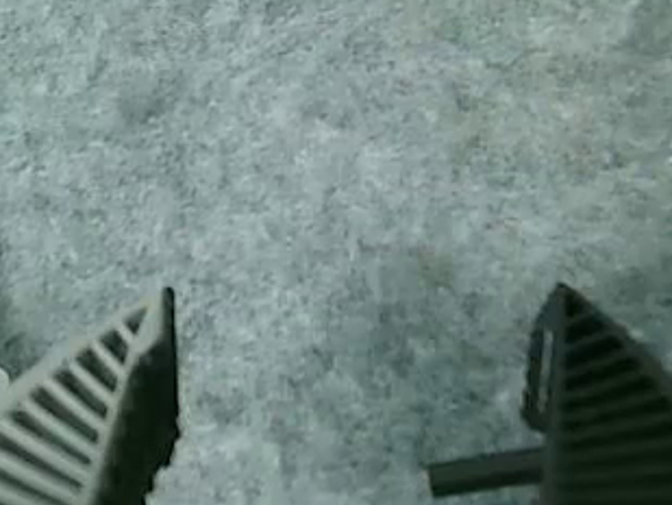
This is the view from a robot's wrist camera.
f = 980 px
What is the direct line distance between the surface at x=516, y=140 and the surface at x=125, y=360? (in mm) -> 94
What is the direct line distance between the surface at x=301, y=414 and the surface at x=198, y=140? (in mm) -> 60
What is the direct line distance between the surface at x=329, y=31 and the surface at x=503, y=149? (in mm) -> 45
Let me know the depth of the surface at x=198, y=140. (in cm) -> 20
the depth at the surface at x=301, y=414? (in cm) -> 18
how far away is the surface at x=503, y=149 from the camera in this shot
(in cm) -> 18
